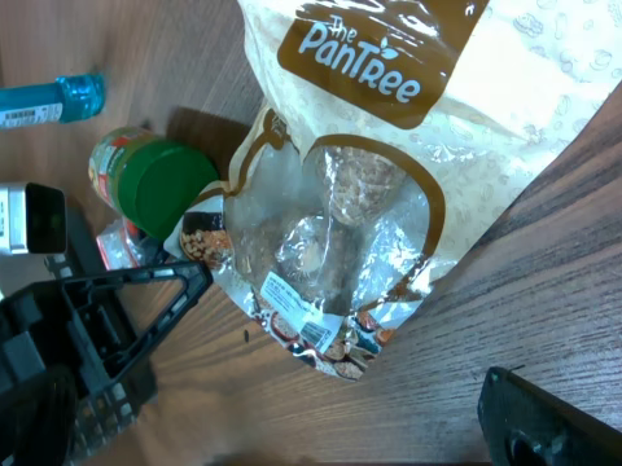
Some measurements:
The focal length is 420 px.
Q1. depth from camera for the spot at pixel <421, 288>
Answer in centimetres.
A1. 19.1 centimetres

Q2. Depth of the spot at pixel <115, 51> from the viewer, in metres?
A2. 0.347 metres

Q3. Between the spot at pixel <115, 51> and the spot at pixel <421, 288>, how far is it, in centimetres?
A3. 32.3 centimetres

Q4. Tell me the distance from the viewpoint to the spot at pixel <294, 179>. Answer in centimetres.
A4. 21.9 centimetres

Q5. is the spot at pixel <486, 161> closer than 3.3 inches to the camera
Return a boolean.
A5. false

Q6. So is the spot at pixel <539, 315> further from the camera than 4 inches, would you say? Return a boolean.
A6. true

